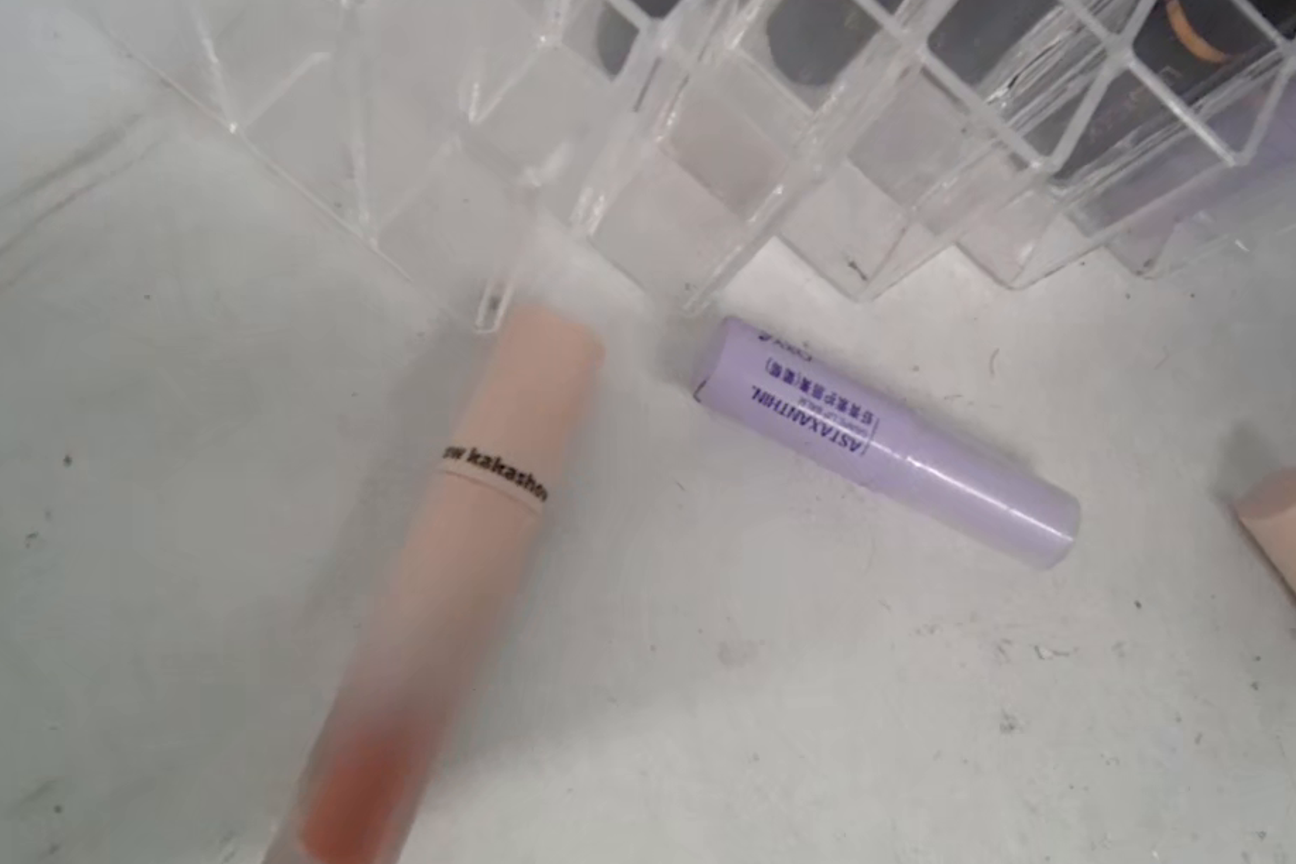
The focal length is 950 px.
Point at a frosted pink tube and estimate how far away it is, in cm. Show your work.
Pixel: (441, 610)
Opposite edges: (385, 586), (500, 636)
Size in pixels = sqrt((500 - 385)^2 + (636 - 586)^2) = 125 px
True size: about 1.9 cm
Distance = focal length * true size / size in pixels = 950 * 1.9 / 125 = 14.4 cm
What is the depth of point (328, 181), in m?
0.17
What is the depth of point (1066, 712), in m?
0.20
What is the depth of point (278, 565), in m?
0.15
